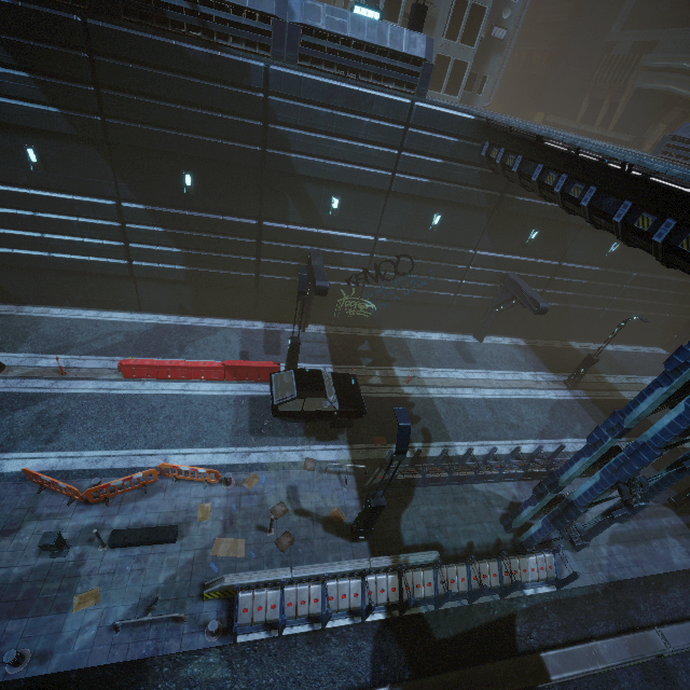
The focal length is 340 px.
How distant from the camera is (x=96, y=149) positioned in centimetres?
1388

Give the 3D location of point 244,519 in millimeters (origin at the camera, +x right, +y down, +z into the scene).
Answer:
(-3422, 5910, 11711)

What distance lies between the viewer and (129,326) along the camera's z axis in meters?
17.8

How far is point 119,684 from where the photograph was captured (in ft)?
28.3

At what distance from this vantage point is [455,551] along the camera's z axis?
12.3 metres

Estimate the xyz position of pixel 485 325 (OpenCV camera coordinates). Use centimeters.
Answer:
(934, -132, 2291)

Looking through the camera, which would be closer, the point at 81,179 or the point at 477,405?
the point at 81,179

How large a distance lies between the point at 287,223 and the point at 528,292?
1359 cm

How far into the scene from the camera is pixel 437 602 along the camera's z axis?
10.7 m

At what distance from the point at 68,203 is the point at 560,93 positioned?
152 ft

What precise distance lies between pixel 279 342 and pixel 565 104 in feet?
139

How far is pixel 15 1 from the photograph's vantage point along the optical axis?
36.0 feet

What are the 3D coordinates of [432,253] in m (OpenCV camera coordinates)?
(4.91, -5.09, 19.27)

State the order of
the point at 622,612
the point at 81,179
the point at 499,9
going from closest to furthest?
the point at 622,612 < the point at 81,179 < the point at 499,9

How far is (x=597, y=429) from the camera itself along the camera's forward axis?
989 centimetres

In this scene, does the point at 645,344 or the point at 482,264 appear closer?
the point at 482,264

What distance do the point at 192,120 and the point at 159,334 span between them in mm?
9965

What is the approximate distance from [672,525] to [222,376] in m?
21.0

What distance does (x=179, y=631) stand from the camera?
9.21 meters

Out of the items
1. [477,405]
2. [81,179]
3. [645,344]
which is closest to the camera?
[81,179]

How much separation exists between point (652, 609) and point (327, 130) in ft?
74.8

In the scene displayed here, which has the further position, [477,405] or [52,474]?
[477,405]

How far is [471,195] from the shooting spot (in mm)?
17484
